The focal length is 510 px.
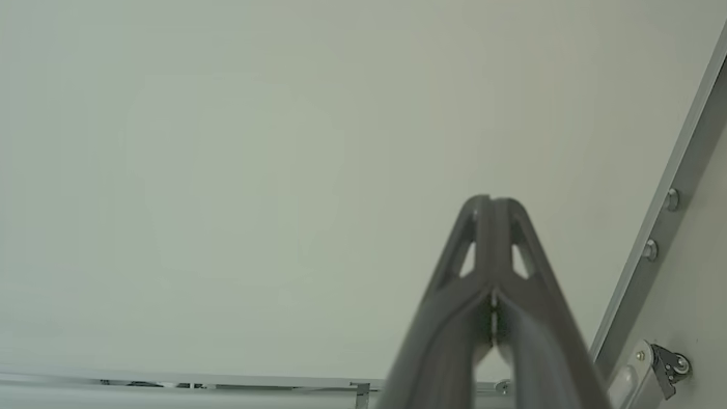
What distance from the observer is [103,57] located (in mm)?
641

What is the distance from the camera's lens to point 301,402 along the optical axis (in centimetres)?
90.2

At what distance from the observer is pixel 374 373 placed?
0.927 meters

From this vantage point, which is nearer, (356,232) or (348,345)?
(356,232)

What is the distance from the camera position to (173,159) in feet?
2.335

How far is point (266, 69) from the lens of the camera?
64.5cm

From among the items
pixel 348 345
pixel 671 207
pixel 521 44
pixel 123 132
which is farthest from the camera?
pixel 348 345

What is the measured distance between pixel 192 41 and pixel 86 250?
1.150ft

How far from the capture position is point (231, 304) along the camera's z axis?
2.782 ft

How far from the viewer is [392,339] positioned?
88.4cm

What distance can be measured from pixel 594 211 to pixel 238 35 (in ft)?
1.782

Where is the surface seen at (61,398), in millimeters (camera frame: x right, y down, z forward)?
(-422, 274, 834)

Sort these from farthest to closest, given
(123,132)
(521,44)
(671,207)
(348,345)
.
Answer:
1. (348,345)
2. (671,207)
3. (123,132)
4. (521,44)

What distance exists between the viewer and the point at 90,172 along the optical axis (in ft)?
2.372

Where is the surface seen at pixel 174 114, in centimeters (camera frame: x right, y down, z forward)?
(-22.6, -11.1, 67.7)

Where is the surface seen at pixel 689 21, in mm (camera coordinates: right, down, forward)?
(406, -230, 556)

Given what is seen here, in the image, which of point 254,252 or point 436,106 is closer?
point 436,106

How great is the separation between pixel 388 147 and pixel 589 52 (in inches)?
11.53

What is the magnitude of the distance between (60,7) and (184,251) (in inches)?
13.53

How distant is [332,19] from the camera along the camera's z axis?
0.608m

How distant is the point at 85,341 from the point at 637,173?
882mm

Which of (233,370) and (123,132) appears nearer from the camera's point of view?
(123,132)

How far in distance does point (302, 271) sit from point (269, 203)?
0.126 metres
